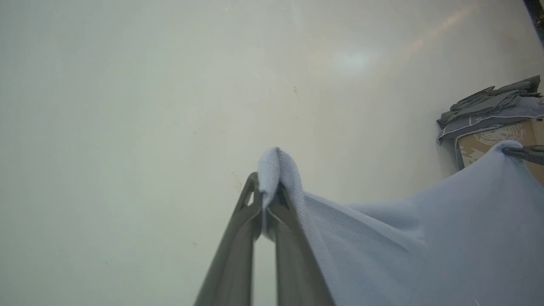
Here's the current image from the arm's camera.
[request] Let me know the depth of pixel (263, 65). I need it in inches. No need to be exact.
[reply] 28
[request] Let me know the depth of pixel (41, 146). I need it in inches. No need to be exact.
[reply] 18
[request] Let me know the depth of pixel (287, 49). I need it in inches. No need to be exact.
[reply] 30
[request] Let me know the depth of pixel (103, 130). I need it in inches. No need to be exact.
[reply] 20
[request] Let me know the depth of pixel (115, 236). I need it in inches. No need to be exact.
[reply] 18
